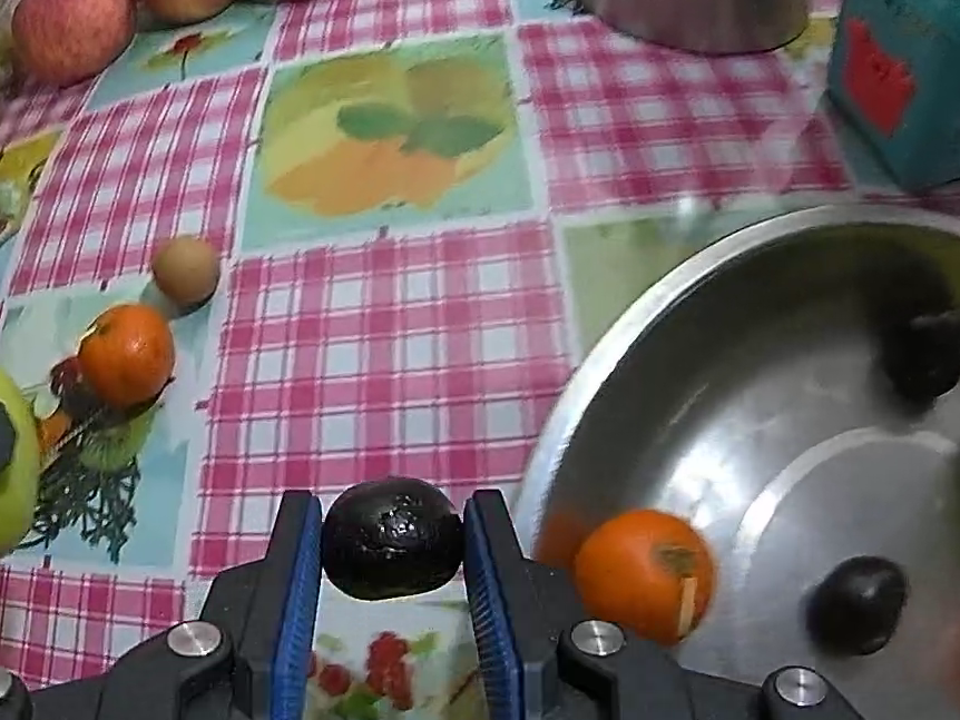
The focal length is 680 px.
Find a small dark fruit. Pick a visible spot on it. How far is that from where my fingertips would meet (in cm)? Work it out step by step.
Where the fingertips would meet: pixel (390, 524), depth ~ 12.9 cm
Small dark fruit: pixel (390, 536), depth ~ 11.0 cm
Ahead = object depth - fingertip depth = 11.0 - 12.9 = -1.9 cm
Right of the fingertips ~ 0.0 cm
Down from the fingertips ~ -0.3 cm
Distance = sqrt(ahead**2 + right**2 + down**2) = sqrt((-1.9)**2 + 0.0**2 + (-0.3)**2) = 1.9 cm
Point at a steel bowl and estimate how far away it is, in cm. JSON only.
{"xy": [736, 402], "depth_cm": 18.4}
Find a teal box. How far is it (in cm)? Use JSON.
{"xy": [941, 65], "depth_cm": 15.6}
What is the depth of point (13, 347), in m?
0.273
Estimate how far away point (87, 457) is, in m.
0.235
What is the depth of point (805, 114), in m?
0.233
